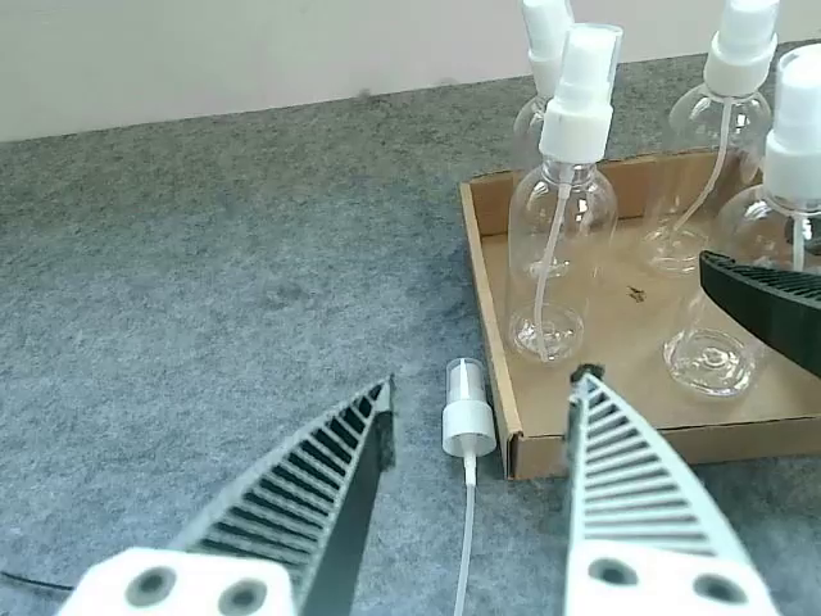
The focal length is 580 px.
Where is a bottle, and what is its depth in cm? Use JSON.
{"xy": [562, 204], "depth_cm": 21.8}
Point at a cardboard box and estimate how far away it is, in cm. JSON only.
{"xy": [774, 420], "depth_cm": 20.8}
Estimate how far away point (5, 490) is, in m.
0.268
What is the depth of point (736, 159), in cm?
25.4
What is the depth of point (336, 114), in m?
0.440
